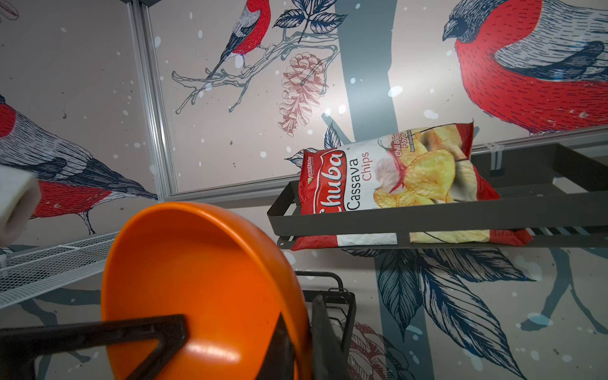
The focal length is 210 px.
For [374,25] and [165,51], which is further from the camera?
[165,51]

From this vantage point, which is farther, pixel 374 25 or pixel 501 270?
pixel 374 25

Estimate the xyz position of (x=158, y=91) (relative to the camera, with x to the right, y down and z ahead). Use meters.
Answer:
(-0.417, -0.258, 0.616)

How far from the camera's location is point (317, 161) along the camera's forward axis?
1.255ft

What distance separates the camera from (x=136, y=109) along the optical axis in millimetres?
588

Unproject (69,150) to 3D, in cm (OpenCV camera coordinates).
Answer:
(-50.3, -7.4, 45.8)

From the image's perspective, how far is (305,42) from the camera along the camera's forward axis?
1.541 feet

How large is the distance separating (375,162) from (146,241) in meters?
0.293

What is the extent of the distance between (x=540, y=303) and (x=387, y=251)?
0.241 meters

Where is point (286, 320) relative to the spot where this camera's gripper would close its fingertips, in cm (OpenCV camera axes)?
(-0.5, -0.8, -2.2)

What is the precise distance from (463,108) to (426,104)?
58 mm

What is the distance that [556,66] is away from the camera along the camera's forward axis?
31.9 centimetres

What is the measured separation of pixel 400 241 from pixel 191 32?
0.690 m

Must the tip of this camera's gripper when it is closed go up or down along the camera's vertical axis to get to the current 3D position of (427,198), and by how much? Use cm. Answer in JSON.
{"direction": "up", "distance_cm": 3.7}

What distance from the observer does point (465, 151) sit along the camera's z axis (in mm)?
283

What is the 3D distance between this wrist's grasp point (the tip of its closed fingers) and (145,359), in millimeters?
90

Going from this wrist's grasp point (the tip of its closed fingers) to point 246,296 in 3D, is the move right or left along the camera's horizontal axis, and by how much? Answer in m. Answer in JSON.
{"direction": "left", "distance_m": 0.030}

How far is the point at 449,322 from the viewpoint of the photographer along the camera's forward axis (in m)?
0.403

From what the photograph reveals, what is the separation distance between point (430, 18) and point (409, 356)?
1.985 ft

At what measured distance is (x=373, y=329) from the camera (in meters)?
0.460

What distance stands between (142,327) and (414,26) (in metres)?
0.527

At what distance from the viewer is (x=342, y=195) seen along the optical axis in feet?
1.076

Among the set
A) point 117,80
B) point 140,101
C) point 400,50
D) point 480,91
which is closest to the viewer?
point 480,91

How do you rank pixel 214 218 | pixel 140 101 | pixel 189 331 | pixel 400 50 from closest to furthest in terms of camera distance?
pixel 214 218 < pixel 189 331 < pixel 400 50 < pixel 140 101

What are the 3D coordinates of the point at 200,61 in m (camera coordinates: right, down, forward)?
(-0.273, -0.315, 0.571)

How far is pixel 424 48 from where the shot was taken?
38.6cm
